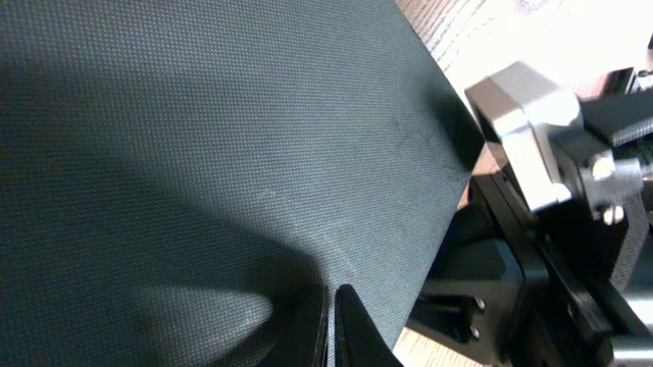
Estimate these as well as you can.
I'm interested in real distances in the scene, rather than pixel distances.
Q: Measure the straight-line distance from the spot at pixel 36,255 to the spot at pixel 117,47. No need to be exact.
A: 5 cm
Q: Guess how far the spot at pixel 36,255 is from the lens. No need to be exact.
A: 7 cm
Q: what depth is the spot at pixel 245,307 at
No need to be exact.
A: 9 cm
Q: In this image, which is closer: the spot at pixel 262,276 or the spot at pixel 594,241?
A: The spot at pixel 262,276
Q: Estimate the camera's range to the spot at pixel 216,200. No need to be exact.
A: 9 cm
Q: Of the two, the spot at pixel 409,245 and the spot at pixel 117,47, which is closest to the camera?
A: The spot at pixel 117,47
